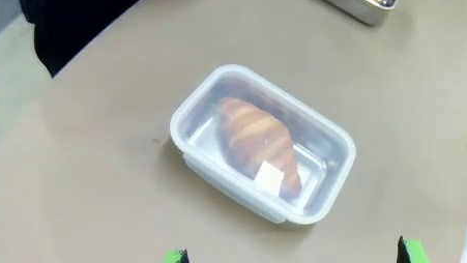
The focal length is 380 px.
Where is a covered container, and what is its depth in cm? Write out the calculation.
Pixel: (263, 142)
Endpoints: (186, 99), (337, 194)
Size in the image = sqrt((337 - 186)^2 + (194 - 99)^2) = 178 px
True size: about 19.5 cm
Distance = focal length * true size / size in the image = 380 * 19.5 / 178 = 41.6 cm
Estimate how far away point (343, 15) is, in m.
0.64
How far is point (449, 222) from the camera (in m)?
0.50
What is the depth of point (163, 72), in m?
0.47
